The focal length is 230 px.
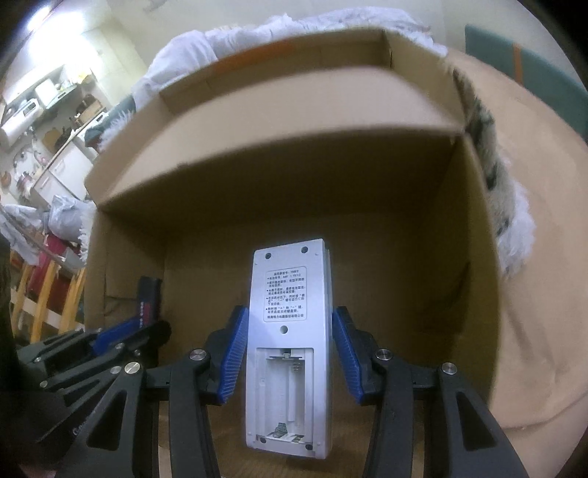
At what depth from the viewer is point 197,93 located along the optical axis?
210 mm

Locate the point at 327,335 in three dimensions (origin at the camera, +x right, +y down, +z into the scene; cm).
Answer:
(1.7, 3.9, 10.5)

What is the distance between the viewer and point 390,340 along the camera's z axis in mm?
158

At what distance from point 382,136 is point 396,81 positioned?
95 mm

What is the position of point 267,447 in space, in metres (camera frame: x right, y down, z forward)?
(-0.013, 0.095, 0.081)

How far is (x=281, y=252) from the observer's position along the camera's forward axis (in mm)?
129

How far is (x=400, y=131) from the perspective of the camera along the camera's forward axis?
0.09m

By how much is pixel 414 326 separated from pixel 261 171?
6.26 inches

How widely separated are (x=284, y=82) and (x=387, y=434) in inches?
9.68

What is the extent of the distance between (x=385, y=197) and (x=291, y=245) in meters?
0.08

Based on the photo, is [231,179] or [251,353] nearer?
[251,353]

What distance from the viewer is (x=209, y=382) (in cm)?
6.6

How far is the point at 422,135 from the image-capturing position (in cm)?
8.4

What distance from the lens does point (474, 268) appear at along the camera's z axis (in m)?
0.08

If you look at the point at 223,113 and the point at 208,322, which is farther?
the point at 208,322

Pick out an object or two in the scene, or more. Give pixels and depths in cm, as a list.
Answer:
- remote (290, 346): 10.5 cm

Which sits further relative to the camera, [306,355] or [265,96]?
[265,96]

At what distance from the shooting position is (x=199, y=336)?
0.677 ft
